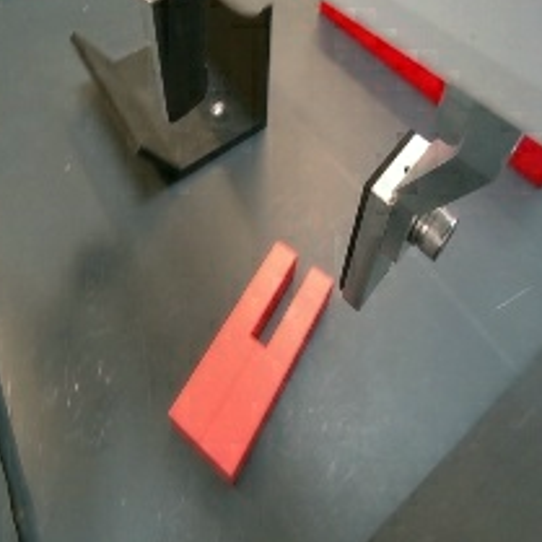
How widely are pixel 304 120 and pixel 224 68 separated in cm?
7.3

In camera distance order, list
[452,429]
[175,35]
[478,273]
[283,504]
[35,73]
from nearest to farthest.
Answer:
[175,35] → [283,504] → [452,429] → [478,273] → [35,73]

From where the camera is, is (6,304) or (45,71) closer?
(6,304)

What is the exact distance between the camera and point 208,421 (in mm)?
197

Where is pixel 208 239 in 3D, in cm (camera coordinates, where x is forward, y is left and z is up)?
(26.5, 4.1, 1.5)

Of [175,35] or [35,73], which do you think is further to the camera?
[35,73]

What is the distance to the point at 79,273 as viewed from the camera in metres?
0.25

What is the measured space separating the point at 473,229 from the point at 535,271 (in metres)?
0.04

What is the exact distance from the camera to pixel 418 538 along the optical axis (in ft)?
0.58

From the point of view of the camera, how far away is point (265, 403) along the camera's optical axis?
203mm

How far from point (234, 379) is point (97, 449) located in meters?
0.07

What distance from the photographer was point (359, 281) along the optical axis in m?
0.13

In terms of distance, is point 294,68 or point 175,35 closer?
point 175,35

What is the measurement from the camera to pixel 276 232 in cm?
27.2

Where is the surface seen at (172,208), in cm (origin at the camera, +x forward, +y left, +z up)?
(27.5, 6.8, 3.2)

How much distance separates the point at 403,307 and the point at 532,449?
85 millimetres

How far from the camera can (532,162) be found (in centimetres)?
29.8

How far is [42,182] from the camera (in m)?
0.28

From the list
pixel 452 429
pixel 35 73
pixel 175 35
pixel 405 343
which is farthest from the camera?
pixel 35 73

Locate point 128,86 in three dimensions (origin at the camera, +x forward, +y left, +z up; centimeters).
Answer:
(31.7, 11.6, 11.2)

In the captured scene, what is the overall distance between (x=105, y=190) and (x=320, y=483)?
0.20 m

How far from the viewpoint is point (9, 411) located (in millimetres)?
208

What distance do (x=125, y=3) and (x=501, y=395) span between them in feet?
1.32
